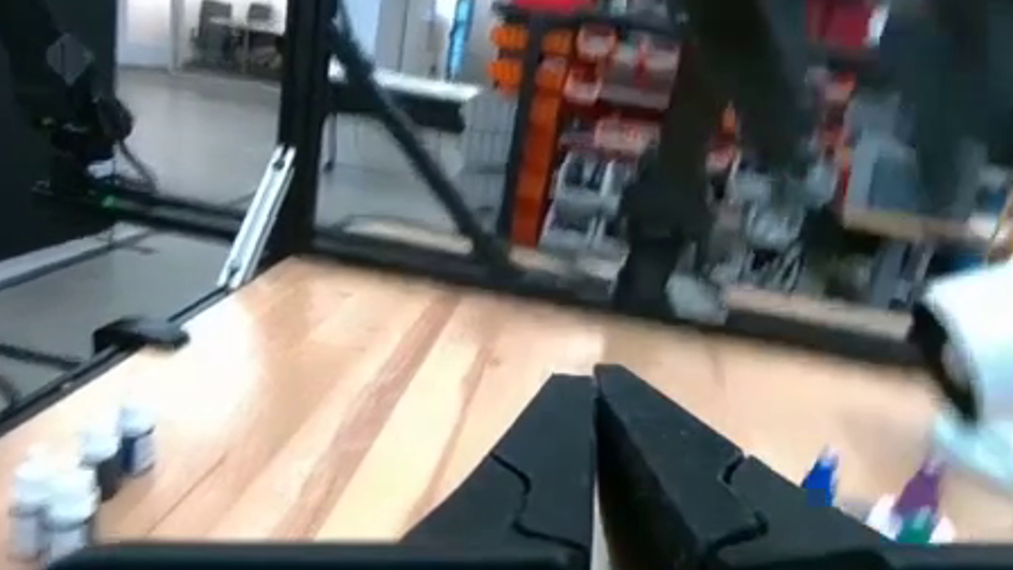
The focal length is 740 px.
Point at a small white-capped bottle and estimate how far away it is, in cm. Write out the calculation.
Pixel: (37, 467)
Edge pixels: (22, 559), (38, 448)
Span in the image = sqrt((38 - 22)^2 + (559 - 448)^2) = 112 px
Actual span ≈ 4.9 cm
Depth = focal length * actual span / span in the image = 740 * 4.9 / 112 = 32.4 cm
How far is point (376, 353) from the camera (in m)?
0.560
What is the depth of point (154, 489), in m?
0.369
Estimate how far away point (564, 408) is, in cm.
8.9
